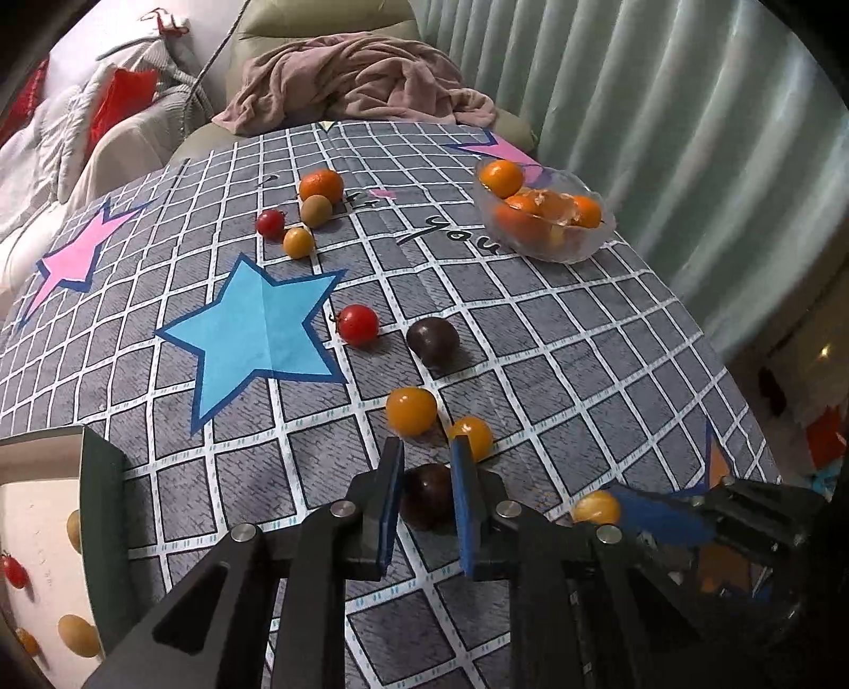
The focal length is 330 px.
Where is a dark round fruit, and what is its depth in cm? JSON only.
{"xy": [431, 336], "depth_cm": 16.1}
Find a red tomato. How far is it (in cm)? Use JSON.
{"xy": [358, 324], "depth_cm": 16.5}
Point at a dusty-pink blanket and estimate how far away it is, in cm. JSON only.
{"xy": [349, 89], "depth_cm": 58.8}
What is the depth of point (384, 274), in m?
0.21
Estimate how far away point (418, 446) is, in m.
0.15
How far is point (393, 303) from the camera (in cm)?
19.7
